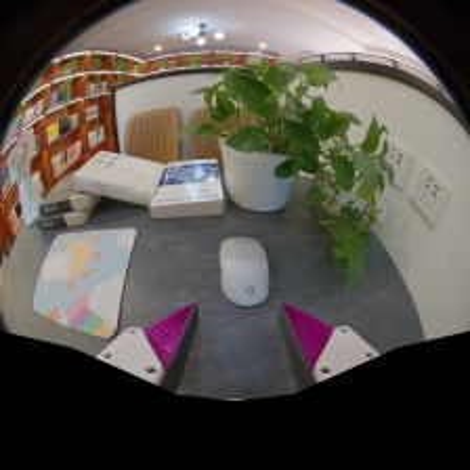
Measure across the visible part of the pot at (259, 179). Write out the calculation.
Actual span ~ 12.4 cm
Opposite edges: (225, 171), (290, 189)
Apparent span = sqrt((290 - 225)**2 + (189 - 171)**2) = 67 px
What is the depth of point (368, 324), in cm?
19.0
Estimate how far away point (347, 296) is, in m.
0.227
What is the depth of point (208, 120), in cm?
26.7
